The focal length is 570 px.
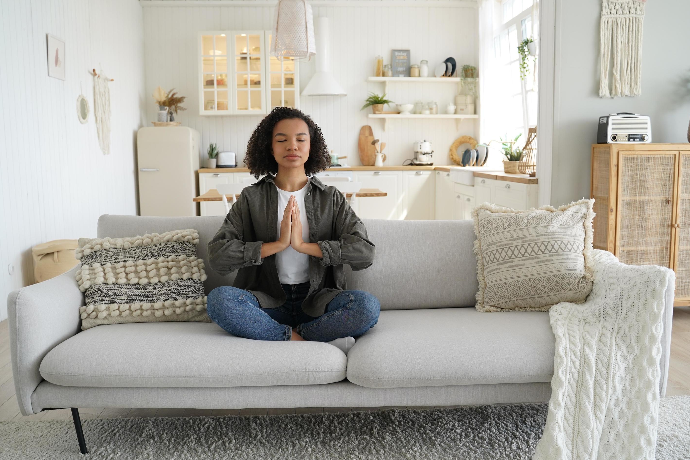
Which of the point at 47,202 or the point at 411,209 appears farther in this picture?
the point at 411,209

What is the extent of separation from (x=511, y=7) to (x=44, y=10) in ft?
14.0

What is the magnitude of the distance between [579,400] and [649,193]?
7.16ft

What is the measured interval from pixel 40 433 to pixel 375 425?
1154mm

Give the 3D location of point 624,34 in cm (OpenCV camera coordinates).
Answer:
(176, -123, 356)

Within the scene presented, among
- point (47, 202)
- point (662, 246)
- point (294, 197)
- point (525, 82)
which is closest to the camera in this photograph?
point (294, 197)

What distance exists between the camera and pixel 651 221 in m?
3.39

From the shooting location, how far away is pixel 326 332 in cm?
189

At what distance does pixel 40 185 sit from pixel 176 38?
304cm

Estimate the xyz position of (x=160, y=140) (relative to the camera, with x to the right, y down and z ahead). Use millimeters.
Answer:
(-1914, -926, 5928)

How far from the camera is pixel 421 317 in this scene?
2058 millimetres

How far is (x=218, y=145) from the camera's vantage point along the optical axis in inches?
259

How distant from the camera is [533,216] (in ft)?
7.09

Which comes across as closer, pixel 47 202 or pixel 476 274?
pixel 476 274

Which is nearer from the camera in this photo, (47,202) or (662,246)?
(662,246)

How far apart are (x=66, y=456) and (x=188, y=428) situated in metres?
0.39

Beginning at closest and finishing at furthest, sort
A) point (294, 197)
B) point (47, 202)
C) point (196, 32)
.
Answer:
1. point (294, 197)
2. point (47, 202)
3. point (196, 32)

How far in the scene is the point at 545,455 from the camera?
1596 mm

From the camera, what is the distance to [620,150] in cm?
334

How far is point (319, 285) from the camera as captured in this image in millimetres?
2066

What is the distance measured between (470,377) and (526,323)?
1.08ft

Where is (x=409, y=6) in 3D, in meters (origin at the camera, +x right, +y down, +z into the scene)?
(0.74, -2.57, 6.52)

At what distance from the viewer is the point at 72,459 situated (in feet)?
5.92
